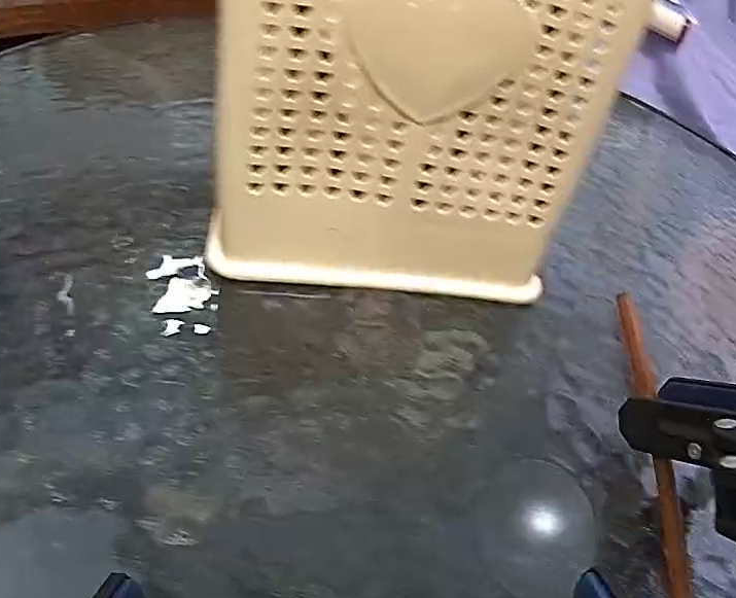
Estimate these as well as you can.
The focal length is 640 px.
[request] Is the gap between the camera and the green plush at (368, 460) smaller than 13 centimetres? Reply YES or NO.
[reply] not visible
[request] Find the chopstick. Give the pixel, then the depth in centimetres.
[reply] (672, 532), 18 centimetres
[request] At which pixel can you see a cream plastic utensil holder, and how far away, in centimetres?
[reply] (416, 94), 19 centimetres
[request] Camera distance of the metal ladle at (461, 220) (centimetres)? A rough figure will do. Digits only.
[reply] not in the image
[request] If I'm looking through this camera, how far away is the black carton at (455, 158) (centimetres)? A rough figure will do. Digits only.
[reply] no black carton visible
